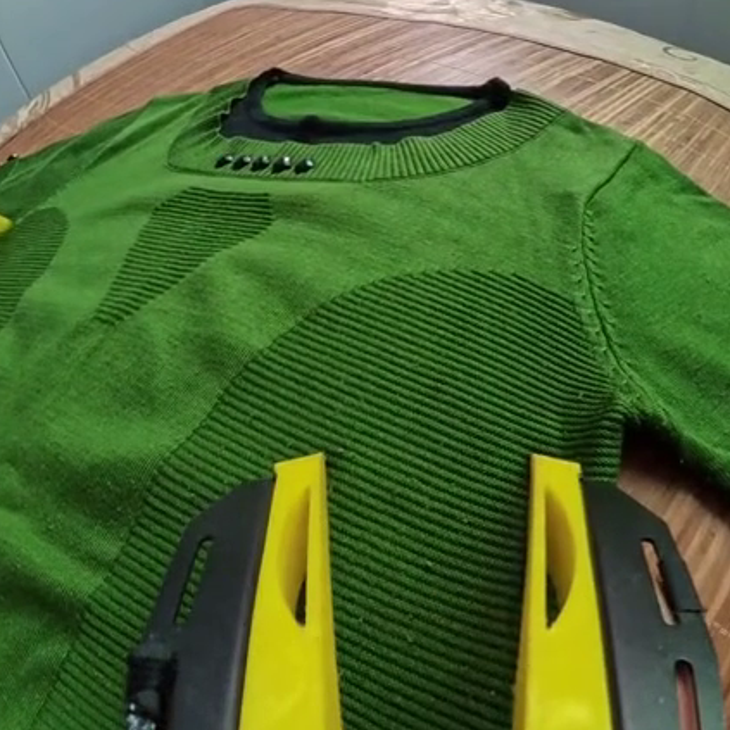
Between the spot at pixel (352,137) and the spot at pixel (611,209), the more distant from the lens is the spot at pixel (352,137).
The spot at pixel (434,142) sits 13.6 in from the camera.
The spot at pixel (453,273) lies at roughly 10.2 in from the camera.
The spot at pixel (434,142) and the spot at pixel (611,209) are 5.5 in apart.
